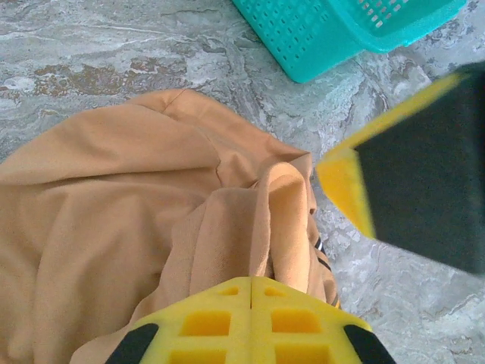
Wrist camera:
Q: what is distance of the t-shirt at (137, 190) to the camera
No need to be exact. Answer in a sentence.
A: The distance between the lens and the t-shirt at (137, 190) is 19cm.
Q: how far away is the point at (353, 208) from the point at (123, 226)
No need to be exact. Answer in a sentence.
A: The point at (353, 208) lies at a distance from the point at (123, 226) of about 13cm.
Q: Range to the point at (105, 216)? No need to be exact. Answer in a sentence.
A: The camera sees the point at (105, 216) at a depth of 17cm.
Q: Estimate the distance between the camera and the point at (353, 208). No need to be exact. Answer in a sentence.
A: Looking through the camera, the point at (353, 208) is about 11cm away.
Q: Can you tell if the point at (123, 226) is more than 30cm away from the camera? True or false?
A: false
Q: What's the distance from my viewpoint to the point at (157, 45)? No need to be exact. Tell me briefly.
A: From the lens, the point at (157, 45) is about 27cm away.
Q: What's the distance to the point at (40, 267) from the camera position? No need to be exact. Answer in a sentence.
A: Along the camera's viewing axis, the point at (40, 267) is 16cm out.
